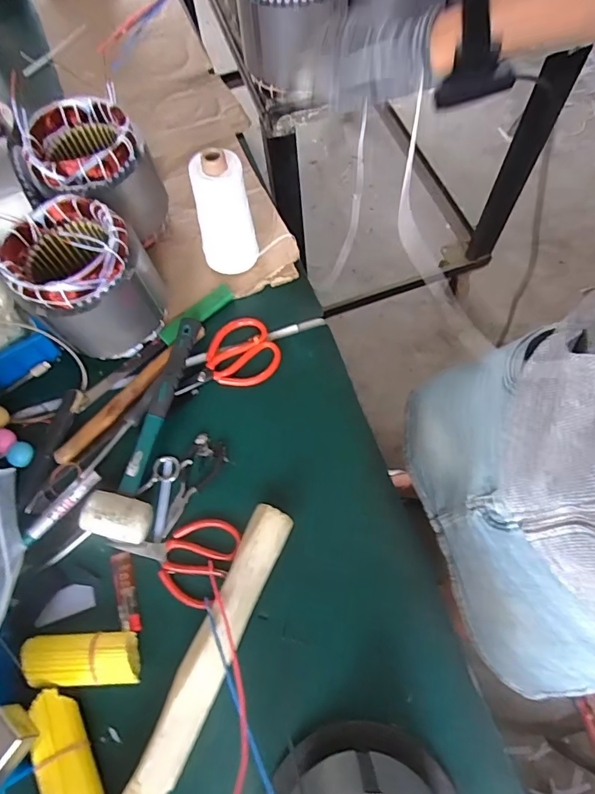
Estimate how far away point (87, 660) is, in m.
0.475
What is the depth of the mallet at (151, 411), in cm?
58.1
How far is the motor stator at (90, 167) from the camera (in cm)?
65.9
